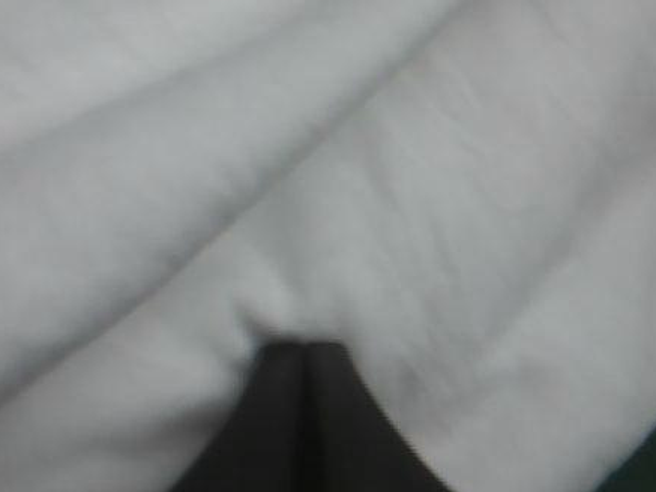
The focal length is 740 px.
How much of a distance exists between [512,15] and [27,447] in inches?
4.98

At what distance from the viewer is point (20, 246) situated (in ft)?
0.326

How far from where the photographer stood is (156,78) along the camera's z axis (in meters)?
0.114

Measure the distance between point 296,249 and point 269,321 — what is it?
0.52 inches

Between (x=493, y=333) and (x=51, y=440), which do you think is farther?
(x=493, y=333)

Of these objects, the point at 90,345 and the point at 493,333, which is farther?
the point at 493,333

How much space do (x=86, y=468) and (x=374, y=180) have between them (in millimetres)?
68

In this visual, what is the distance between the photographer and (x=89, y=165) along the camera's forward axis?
0.345ft

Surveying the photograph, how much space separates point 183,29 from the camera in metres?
0.118

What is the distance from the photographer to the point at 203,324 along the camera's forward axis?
115mm

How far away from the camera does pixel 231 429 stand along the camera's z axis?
0.090 meters

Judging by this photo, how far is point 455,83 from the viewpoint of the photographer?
0.150 metres

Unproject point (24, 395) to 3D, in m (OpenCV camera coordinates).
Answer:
(-0.042, 0.020, 0.102)

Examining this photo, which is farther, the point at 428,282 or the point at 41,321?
the point at 428,282

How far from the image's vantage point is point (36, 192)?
0.101 m

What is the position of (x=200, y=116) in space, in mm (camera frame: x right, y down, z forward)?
(-20, -20, 115)

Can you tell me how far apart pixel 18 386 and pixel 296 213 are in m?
0.051

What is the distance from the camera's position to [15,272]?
0.323ft

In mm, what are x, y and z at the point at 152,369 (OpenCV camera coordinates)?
(-26, 18, 110)

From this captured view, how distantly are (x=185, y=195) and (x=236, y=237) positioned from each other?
0.013m

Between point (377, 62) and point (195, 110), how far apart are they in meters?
0.038
